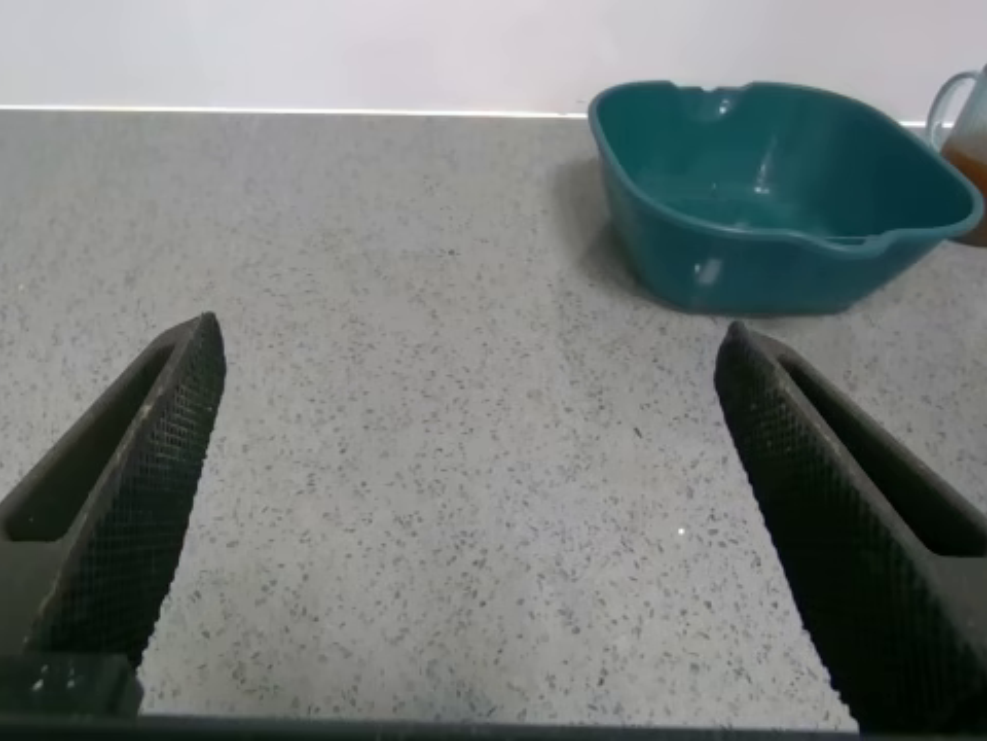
narrower than 46 centimeters, the bowl?

yes

Could you estimate how far the bowl is from the camera in centimeters? A rough figure will do.

51 centimeters

